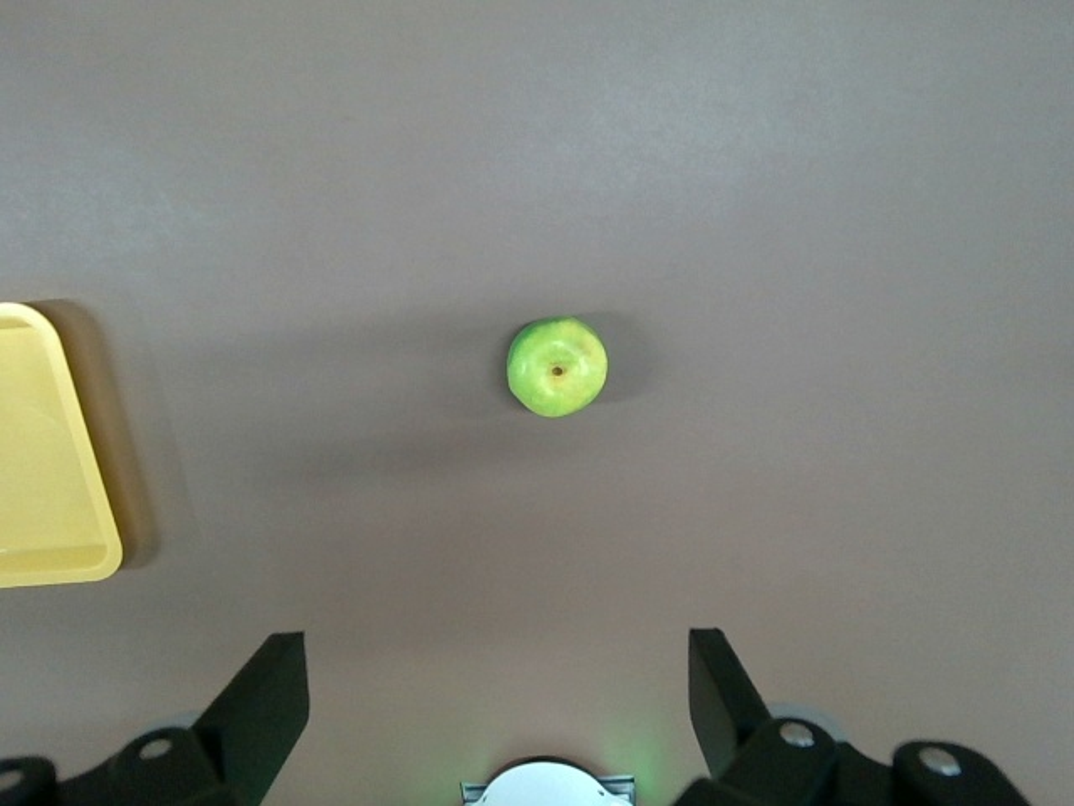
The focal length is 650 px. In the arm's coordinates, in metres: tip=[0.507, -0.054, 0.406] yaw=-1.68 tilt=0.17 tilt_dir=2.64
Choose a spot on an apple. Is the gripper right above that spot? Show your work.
Apple: at (557, 360)
Spot straight below the gripper: (551, 361)
Gap right in the image ≈ 0.005 m
Gap up in the image ≈ 0.001 m
Image right, in the arm's axes = (cos(yaw), sin(yaw)) = (cos(-1.68), sin(-1.68)) = (-0.109, -0.994)
Image up, in the arm's axes = (-sin(yaw), cos(yaw)) = (0.994, -0.109)
Move = gap right * image right + gap up * image up = 0.005 * (-0.109, -0.994) + 0.001 * (0.994, -0.109) = (0.000, -0.005) m
Goal = tip + move = (0.507, -0.054) + (0.000, -0.005) = (0.507, -0.059) m
Length of the move = sqrt(0.000^2 + (-0.005)^2) = 0.005 m
Lined up (within 0.02 m)? 0.005 < 0.02, so yes
